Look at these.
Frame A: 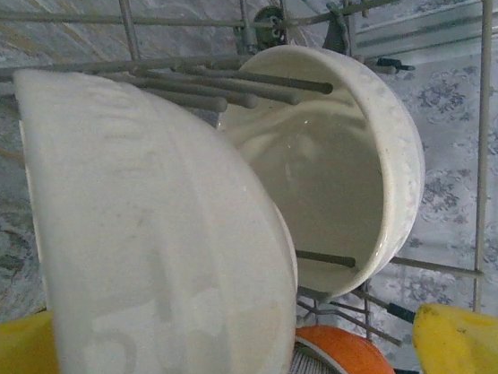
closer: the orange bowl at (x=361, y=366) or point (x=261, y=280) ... point (x=261, y=280)
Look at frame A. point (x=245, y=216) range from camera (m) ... 0.070
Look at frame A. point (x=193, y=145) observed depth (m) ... 0.068
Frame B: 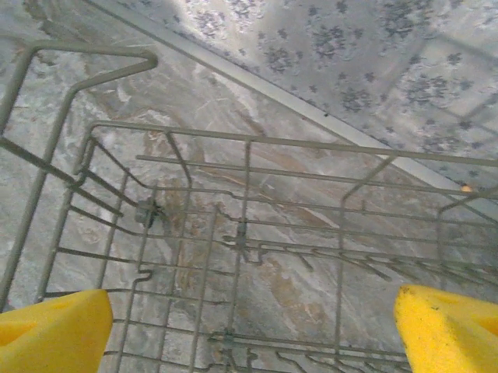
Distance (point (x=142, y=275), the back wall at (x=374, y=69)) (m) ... 0.353
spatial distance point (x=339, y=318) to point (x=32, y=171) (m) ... 0.420
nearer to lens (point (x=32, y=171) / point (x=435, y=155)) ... point (x=435, y=155)
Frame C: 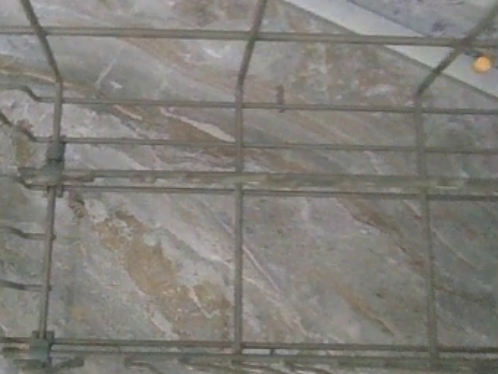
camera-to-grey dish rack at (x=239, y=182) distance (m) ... 0.345
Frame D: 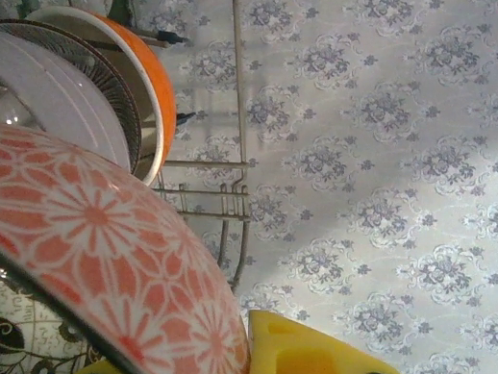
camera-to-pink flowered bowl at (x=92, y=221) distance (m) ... 0.056
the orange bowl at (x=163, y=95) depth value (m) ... 0.209
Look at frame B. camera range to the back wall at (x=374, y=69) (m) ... 0.337
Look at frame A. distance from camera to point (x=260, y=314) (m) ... 0.066
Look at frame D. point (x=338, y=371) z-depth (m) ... 0.064
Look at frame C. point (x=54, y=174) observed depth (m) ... 0.318
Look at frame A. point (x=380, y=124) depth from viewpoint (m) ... 0.119
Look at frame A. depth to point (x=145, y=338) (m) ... 0.048
